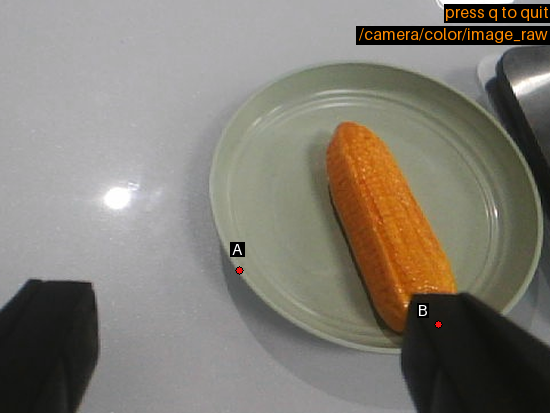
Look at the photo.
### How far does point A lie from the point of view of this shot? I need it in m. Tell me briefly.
0.299 m or so.

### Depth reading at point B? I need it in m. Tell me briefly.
I'd say 0.097 m.

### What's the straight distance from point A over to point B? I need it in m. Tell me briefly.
I'd say 0.208 m.

